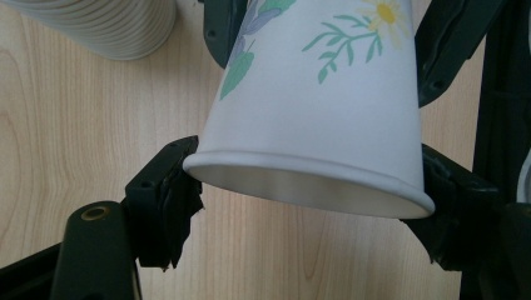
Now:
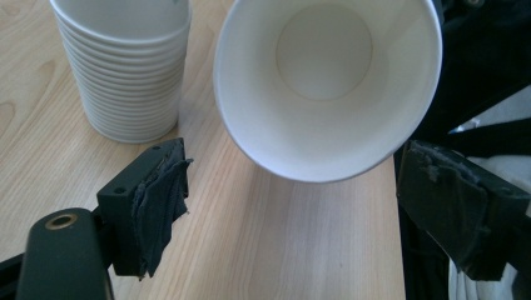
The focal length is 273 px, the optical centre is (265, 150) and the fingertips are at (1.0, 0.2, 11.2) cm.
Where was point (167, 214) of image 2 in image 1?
[186, 208]
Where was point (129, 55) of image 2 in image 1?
out of view
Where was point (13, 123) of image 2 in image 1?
[21, 73]
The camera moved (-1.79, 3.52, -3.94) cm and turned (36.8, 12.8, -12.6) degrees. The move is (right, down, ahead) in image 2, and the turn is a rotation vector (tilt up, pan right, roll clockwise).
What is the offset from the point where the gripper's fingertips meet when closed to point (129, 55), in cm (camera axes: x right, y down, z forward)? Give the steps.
In image 1: out of view, so can't triangulate
Estimated depth ~ 14.7 cm
Right of the camera = (x - centre x) * depth / focal length = (129 - 265) * 14.7 / 273 = -7.3 cm
Down from the camera = (y - centre y) * depth / focal length = (55 - 150) * 14.7 / 273 = -5.1 cm
Offset = (right, down, depth) - fingertips = (-7.3, -5.1, 14.7) - (1.0, 0.2, 11.2) = (-8.3, -5.3, 3.5) cm
Between the fingers? no
